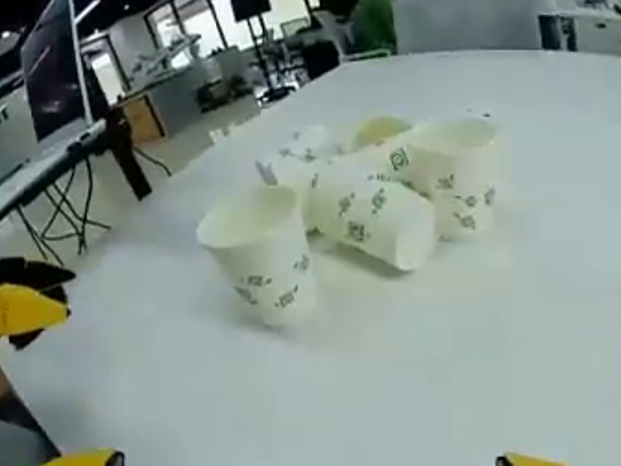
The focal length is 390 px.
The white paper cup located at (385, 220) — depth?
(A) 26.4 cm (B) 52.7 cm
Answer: (A)
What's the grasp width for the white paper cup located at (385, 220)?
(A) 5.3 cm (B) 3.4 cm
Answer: (A)
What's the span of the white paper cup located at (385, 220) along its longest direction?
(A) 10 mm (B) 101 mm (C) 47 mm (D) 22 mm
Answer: (B)
